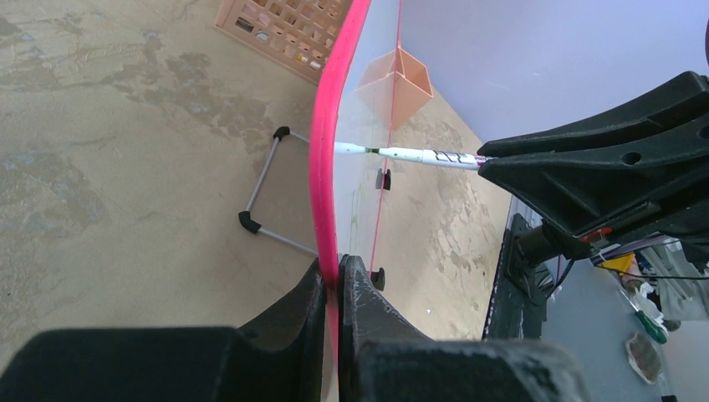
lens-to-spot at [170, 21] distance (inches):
16.7
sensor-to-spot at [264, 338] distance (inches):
2.8
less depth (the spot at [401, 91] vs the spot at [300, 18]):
spot at [300, 18]
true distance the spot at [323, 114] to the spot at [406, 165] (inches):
20.3
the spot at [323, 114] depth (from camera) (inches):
3.7
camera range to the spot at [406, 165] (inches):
23.6
